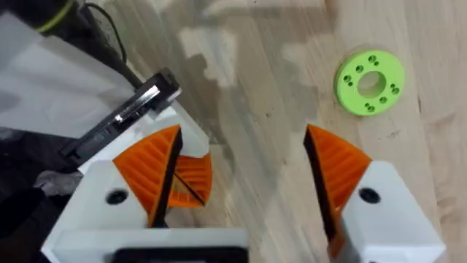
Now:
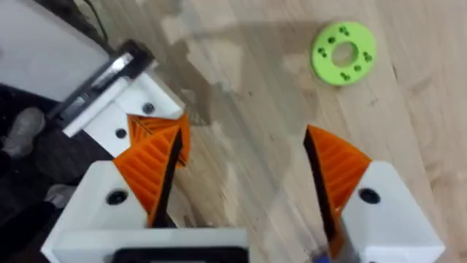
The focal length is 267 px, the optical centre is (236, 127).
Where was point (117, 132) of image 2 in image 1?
hidden
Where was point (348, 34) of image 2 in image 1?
[377, 64]
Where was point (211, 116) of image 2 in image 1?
[224, 135]
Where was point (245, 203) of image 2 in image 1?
[250, 224]
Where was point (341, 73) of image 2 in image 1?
[365, 103]
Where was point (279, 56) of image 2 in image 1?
[301, 80]
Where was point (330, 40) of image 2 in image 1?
[357, 68]
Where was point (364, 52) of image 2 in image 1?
[392, 84]
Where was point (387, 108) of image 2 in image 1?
[407, 141]
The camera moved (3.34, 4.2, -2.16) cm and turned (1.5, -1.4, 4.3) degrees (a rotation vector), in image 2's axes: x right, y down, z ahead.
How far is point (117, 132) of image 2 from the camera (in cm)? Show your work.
In image 1: hidden, so can't triangulate
Estimated depth ≈ 25.7 cm
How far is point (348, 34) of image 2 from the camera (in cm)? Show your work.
In image 1: (377, 64)
Lens distortion: small
Corrected for the turn = (377, 64) rotated by (-1.5, 1.4, -4.3) degrees = (380, 60)
Disparity in x = 380 − 348 = 32 px
Pixels from centre = 380 − 236 = 144 px
Depth = (focal length × move right − pixels from centre × move ahead) ÷ disparity = (267 × 3.34 − 144 × (-2.16)) ÷ 32 = (891.78 − (-311.04)) ÷ 32 = 1202.82 ÷ 32 = 37.6 cm
